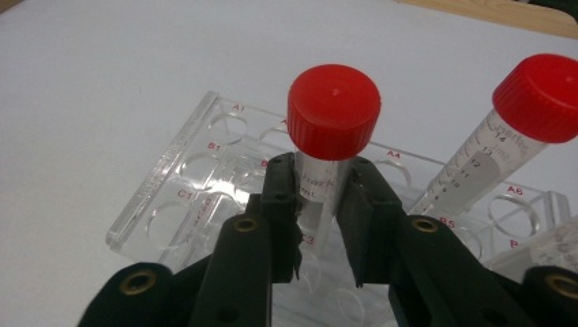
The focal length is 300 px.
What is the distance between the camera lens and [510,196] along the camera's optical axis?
11.2cm

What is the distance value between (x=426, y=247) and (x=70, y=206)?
0.672ft

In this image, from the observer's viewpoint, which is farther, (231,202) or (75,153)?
(75,153)

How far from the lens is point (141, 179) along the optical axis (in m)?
0.195

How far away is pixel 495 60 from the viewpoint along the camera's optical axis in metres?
0.268

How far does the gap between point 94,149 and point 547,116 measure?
240 millimetres

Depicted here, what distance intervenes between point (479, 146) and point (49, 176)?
0.788 ft

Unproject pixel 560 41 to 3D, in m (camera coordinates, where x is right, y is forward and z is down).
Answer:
(0.261, 0.283, -0.117)

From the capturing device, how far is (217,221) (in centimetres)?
11.0

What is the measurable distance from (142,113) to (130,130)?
1.6cm

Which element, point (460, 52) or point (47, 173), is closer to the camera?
point (47, 173)

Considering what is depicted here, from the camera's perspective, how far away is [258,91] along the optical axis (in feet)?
0.788

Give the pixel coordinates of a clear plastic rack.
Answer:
[177,184]

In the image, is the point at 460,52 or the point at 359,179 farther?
the point at 460,52

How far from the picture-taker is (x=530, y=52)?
0.275m

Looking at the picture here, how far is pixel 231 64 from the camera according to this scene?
257 mm

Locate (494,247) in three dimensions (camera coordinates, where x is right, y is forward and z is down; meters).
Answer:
(0.071, 0.102, 0.029)

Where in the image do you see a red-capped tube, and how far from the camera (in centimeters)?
(334, 112), 5.5 centimeters

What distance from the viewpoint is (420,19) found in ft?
0.983
